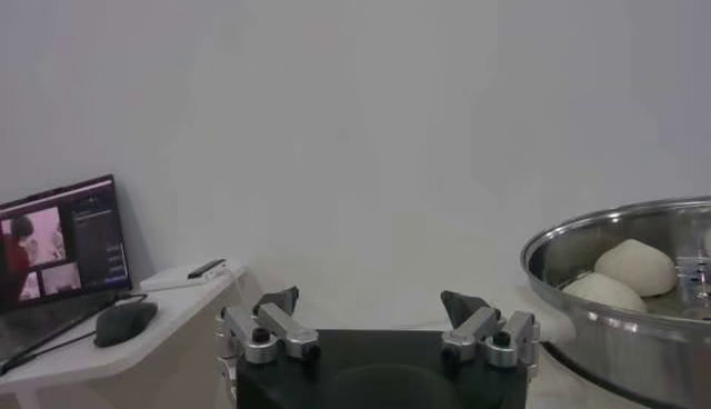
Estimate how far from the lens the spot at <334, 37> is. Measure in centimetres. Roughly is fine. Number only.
68

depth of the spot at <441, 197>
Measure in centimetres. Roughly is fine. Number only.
70

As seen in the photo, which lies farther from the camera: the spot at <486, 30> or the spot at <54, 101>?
spot at <54, 101>

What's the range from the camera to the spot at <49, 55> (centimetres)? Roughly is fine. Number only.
78

